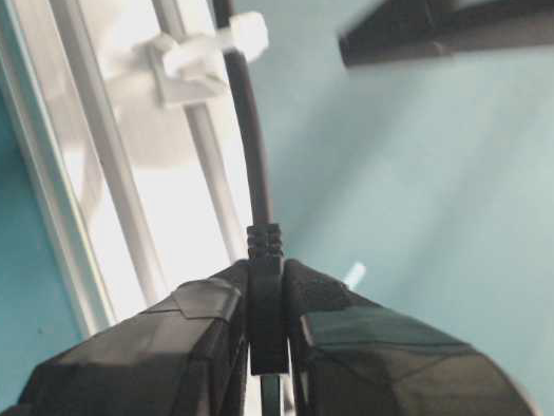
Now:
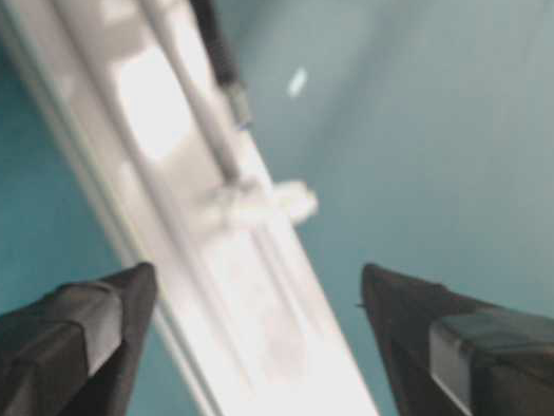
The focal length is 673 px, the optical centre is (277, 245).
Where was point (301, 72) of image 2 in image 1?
[362, 264]
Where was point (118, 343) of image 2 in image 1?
on the gripper
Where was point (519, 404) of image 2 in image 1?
on the gripper
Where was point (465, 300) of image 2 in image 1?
on the gripper
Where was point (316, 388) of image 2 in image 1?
out of view
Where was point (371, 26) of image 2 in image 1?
[440, 215]
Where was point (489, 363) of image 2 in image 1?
on the gripper
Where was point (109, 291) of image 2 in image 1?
on the gripper
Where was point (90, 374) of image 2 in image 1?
on the gripper
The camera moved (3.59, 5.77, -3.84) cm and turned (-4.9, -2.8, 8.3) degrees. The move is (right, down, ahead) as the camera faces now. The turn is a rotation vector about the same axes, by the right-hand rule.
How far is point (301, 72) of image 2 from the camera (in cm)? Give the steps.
In image 1: (362, 264)
Lens distortion: small
Without the rotation = (362, 264) rotated by (4.9, 2.8, -8.3) degrees = (393, 192)
Disparity in y = 192 - 72 = 120 px
Pixels from centre = 192 - 245 = -53 px
Depth = (focal length × move down - pixels from centre × move ahead) / disparity = (673 × 5.77 - (-53) × (-3.84)) / 120 = (3883.21 - 203.52) / 120 = 3679.69 / 120 = 30.7 cm
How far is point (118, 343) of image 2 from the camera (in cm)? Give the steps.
In image 1: it moves with the camera, so can't triangulate
Depth by eye ≈ 13.1 cm
